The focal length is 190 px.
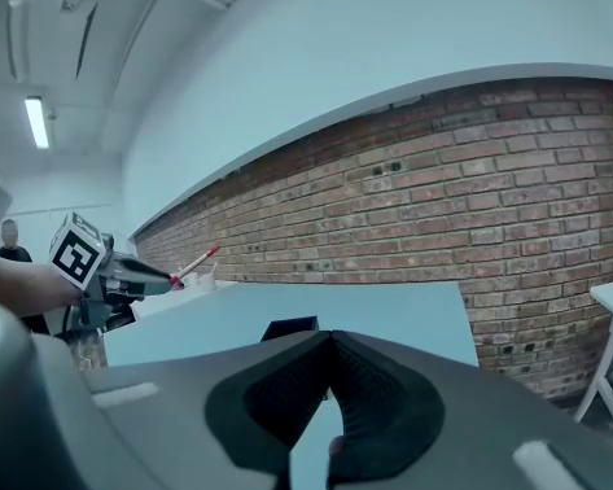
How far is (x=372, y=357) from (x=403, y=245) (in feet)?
2.15

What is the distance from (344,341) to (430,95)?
0.80 meters

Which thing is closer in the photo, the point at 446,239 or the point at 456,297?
the point at 456,297

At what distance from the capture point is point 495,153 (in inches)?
16.32

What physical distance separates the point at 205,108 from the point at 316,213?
969 millimetres

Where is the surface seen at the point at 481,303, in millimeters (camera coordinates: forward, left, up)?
(513, -601, -215)

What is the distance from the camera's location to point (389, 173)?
2.072ft

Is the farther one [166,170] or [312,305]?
[166,170]

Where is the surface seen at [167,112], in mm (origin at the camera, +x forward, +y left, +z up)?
(1339, 1236, 1120)

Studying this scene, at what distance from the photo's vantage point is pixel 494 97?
36.7 centimetres

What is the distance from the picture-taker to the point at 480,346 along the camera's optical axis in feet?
1.72

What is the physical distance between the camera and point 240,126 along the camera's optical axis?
0.83 meters

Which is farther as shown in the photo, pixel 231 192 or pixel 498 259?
pixel 231 192

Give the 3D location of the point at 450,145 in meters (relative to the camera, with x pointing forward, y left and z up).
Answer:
(0.495, -0.464, 0.327)

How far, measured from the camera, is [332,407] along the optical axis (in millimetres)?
247

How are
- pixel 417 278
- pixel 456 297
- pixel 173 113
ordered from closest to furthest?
pixel 456 297, pixel 417 278, pixel 173 113

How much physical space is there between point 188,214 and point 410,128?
1.66m

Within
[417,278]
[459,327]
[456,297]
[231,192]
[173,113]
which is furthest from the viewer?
[173,113]

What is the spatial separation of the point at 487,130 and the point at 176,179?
5.840ft

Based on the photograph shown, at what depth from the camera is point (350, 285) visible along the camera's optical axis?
78.6 cm

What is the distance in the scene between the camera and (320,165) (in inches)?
30.74

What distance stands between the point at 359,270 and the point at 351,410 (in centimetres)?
70.5

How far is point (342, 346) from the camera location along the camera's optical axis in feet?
0.31
